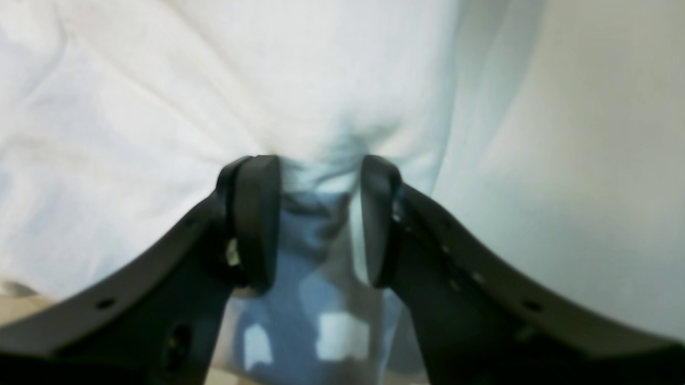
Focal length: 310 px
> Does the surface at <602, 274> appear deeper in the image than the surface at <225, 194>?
yep
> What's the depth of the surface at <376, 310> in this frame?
11.9 cm
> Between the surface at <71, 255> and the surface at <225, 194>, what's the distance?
8.6 cm
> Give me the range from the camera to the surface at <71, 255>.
12.0 cm
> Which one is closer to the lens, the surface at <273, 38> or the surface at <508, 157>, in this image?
the surface at <273, 38>
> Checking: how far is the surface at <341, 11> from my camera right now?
12.8 cm
